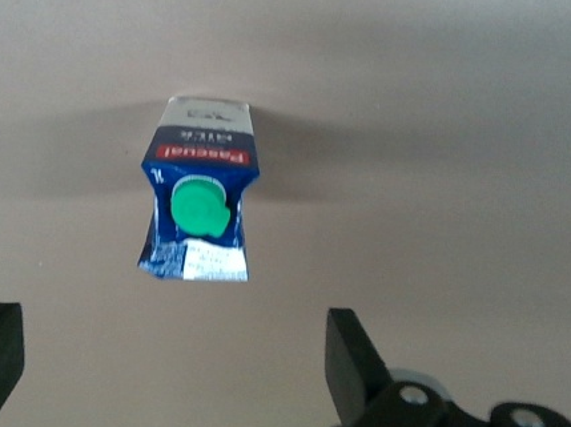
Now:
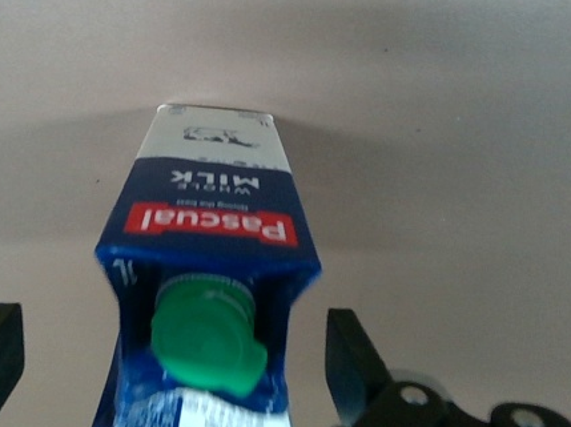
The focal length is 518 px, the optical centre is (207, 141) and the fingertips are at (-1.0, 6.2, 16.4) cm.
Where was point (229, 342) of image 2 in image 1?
[211, 209]
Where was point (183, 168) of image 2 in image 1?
[187, 130]
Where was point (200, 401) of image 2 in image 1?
[196, 246]
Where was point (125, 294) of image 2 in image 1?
[157, 187]
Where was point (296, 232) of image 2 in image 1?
[249, 157]
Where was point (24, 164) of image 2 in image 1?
[74, 140]
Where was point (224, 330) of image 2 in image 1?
[208, 203]
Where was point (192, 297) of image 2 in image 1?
[192, 187]
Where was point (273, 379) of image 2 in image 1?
[234, 230]
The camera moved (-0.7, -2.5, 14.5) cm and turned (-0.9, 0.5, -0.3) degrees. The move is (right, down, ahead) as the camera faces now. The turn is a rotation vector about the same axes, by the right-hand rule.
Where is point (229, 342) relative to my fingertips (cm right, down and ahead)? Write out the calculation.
Same point in image 1: (211, 209)
Lens distortion: small
Without the rotation = (211, 209) rotated by (0.9, -0.5, 0.3) degrees = (206, 201)
Shift in y = 201 − 342 = -141 px
Pixels from centre = 201 − 141 = 60 px
Depth = (focal length × move down − pixels from centre × move ahead) ÷ shift = (518 × (-2.5) − 60 × 14.5) ÷ (-141) = (-1295 − 870) ÷ (-141) = -2165 ÷ (-141) = 15.4 cm
Right of the camera = (x − centre x) × depth ÷ focal length = (229 − 207) × 15.4 ÷ 518 = 0.7 cm
Down from the camera = (y − centre y) × depth ÷ focal length = (342 − 141) × 15.4 ÷ 518 = 6.0 cm
Offset = (right, down, depth) − fingertips = (0.7, 6.0, 15.4) − (-1.0, 6.2, 16.4) = (1.7, -0.2, -1.0) cm
Between the fingers? yes
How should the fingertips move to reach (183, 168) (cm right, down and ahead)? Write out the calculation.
Same point in image 1: (187, 130)
Lens distortion: small
Without the rotation = (187, 130) rotated by (0.9, -0.5, 0.3) degrees = (183, 122)
Shift in y = 122 − 168 = -46 px
Pixels from centre = 122 − 141 = -19 px
Depth = (focal length × move down − pixels from centre × move ahead) ÷ shift = (518 × (-2.5) − (-19) × 14.5) ÷ (-46) = (-1295 − (-275.5)) ÷ (-46) = -1019.5 ÷ (-46) = 22.2 cm
Right of the camera = (x − centre x) × depth ÷ focal length = (183 − 207) × 22.2 ÷ 518 = -1.0 cm
Down from the camera = (y − centre y) × depth ÷ focal length = (168 − 141) × 22.2 ÷ 518 = 1.2 cm
Offset = (right, down, depth) − fingertips = (-1.0, 1.2, 22.2) − (-1.0, 6.2, 16.4) = (0.0, -5.0, 5.8) cm
Between the fingers? no
